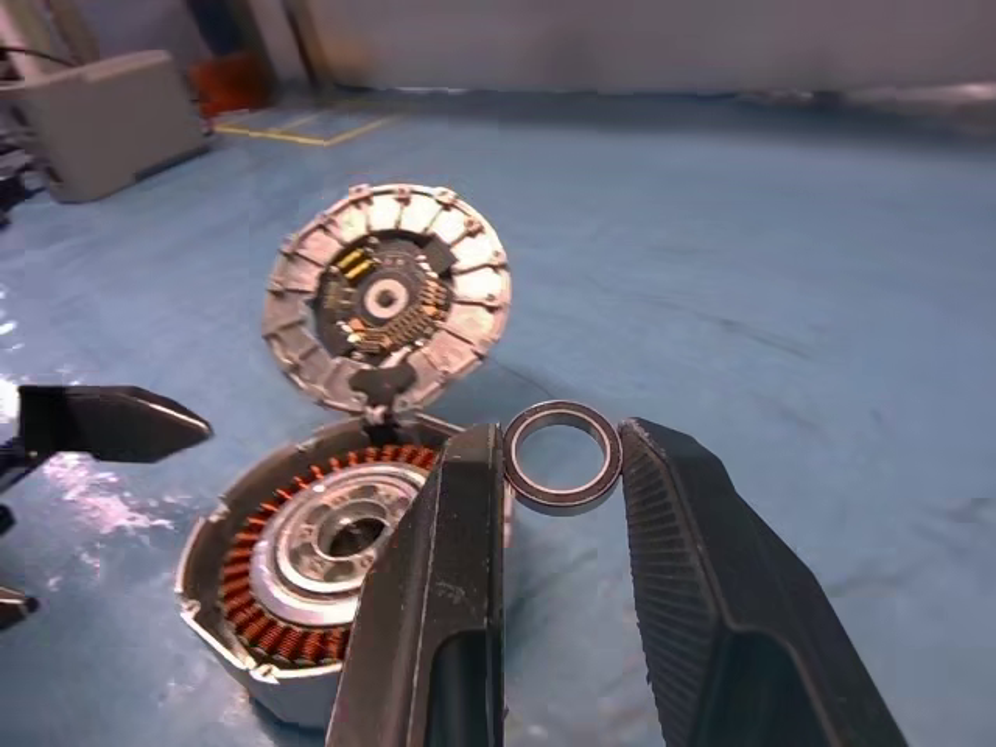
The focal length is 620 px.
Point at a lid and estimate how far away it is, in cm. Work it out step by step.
Location: (396, 279)
Opposite edges: (288, 377), (484, 221)
Size in the image = √((484 - 288)² + (377 - 221)²) = 251 px
True size ≈ 9.1 cm
Depth = focal length × true size / size in the image = 620 × 9.1 / 251 = 22.5 cm
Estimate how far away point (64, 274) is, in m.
0.531
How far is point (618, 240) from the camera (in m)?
0.374
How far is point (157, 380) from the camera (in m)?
0.341
